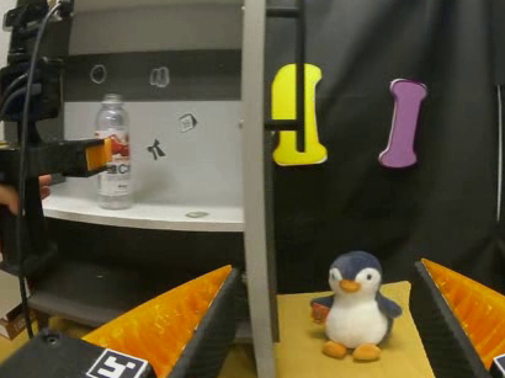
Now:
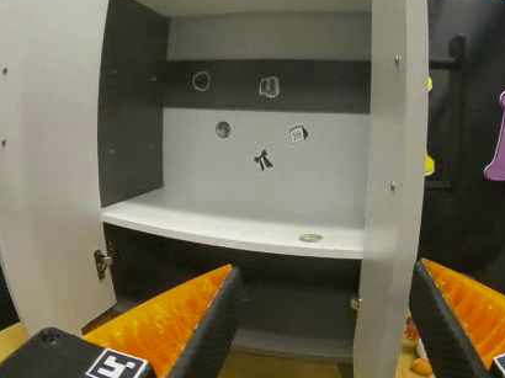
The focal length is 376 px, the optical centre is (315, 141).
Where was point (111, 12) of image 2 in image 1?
[21, 4]
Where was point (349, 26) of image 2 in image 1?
[232, 16]
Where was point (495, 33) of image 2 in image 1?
[387, 26]
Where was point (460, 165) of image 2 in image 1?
[353, 153]
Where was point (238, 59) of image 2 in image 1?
[132, 52]
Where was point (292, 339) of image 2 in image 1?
hidden
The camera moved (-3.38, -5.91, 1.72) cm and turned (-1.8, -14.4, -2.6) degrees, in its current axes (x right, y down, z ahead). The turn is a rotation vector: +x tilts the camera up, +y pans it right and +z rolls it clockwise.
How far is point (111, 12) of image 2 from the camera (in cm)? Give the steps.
Same point in image 1: (21, 4)
Lens distortion: too large to triangulate
Depth ≈ 53.7 cm
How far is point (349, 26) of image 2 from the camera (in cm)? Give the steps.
Same point in image 1: (232, 16)
Lens distortion: too large to triangulate
Depth ≈ 71.3 cm
